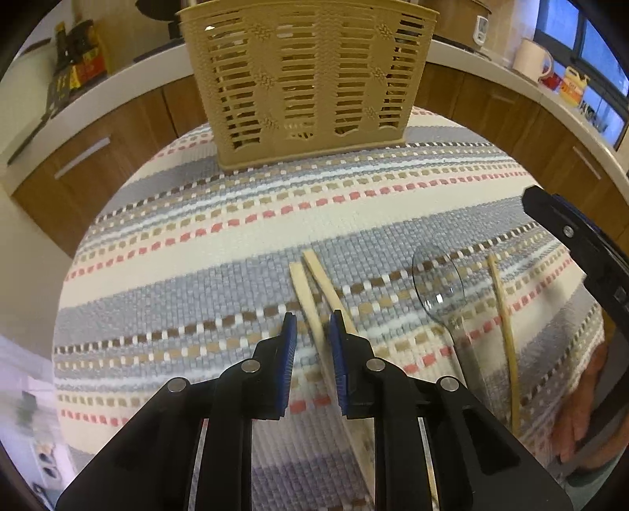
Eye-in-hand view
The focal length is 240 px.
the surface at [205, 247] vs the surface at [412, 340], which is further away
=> The surface at [205, 247]
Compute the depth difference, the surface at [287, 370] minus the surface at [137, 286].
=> Approximately -5.3 cm
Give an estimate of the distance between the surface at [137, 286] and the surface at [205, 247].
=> Approximately 6.0 cm
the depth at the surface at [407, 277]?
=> Approximately 14.5 cm
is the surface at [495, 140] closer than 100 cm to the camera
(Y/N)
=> Y
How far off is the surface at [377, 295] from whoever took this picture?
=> Approximately 14.0 cm
